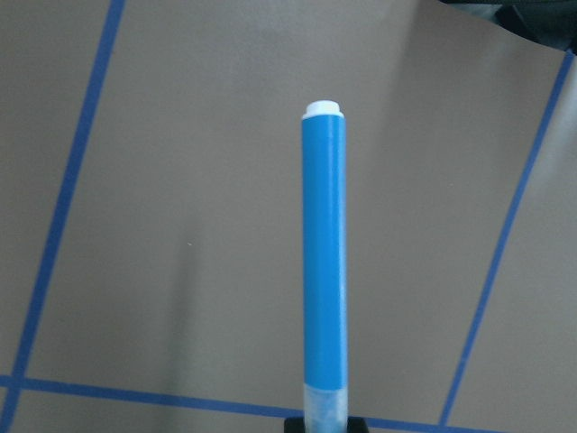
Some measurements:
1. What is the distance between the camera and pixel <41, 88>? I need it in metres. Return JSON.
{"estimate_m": 0.305}
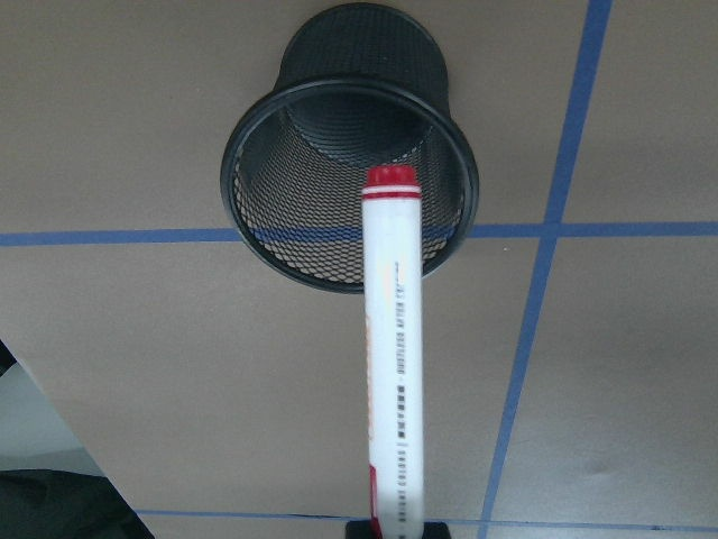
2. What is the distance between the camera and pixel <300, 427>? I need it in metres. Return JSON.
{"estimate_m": 0.474}
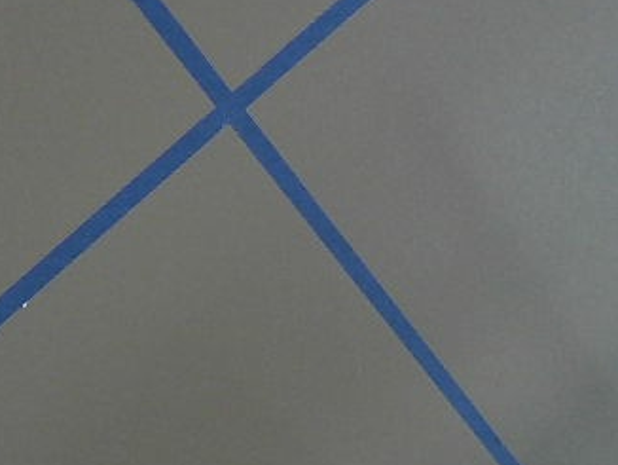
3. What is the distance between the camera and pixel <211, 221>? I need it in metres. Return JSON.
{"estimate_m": 0.422}
